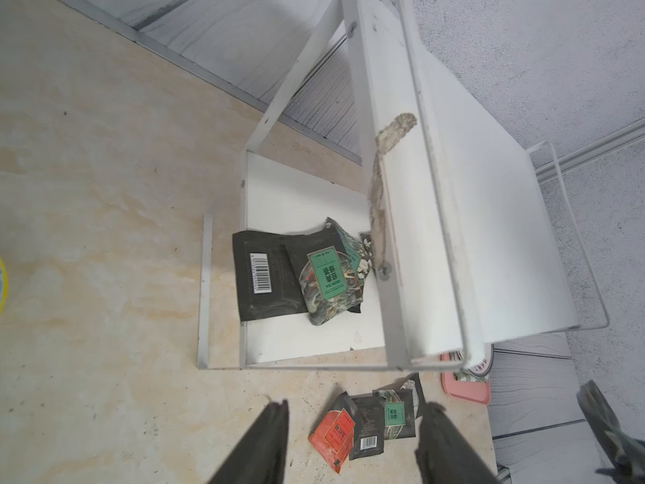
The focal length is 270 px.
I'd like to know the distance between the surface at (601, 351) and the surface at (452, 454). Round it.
Approx. 82 cm
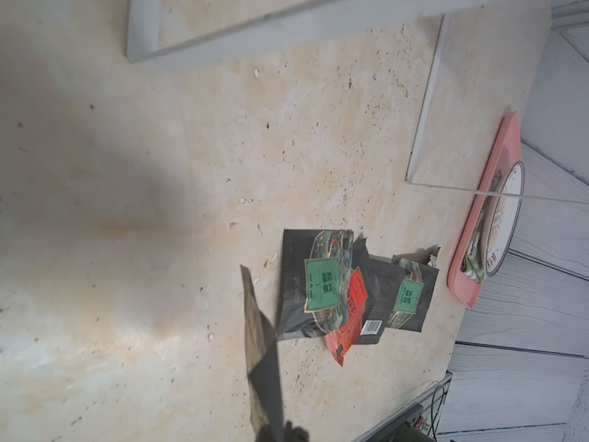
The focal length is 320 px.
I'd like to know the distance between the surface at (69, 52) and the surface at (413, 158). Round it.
Approx. 31 cm
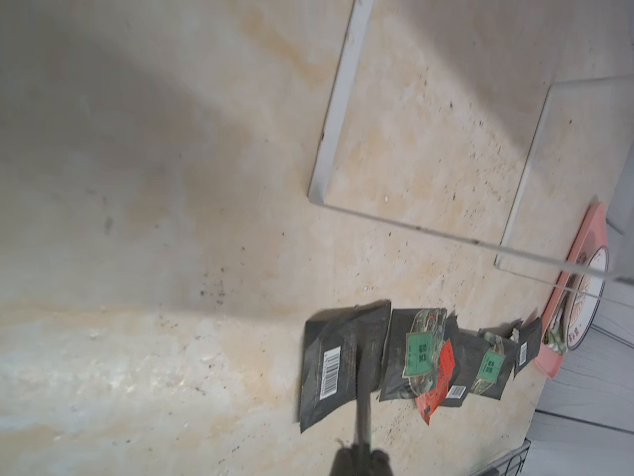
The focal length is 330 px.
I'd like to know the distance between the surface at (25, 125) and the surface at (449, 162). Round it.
Approx. 26 cm
